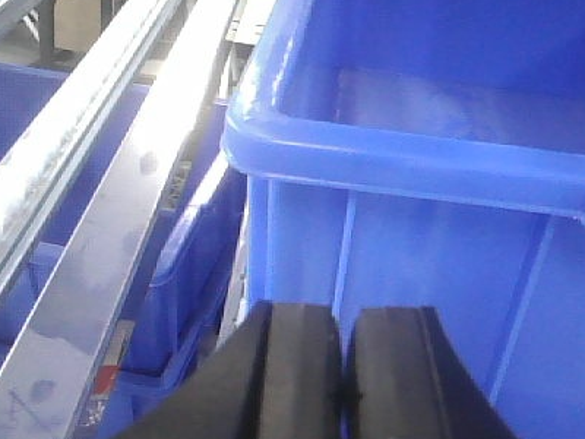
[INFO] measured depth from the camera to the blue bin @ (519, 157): 23.0 cm.
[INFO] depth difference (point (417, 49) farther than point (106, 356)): 32.7 cm.
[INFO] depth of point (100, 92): 64.9 cm.
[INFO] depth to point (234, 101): 24.3 cm.
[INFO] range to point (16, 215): 48.8 cm.
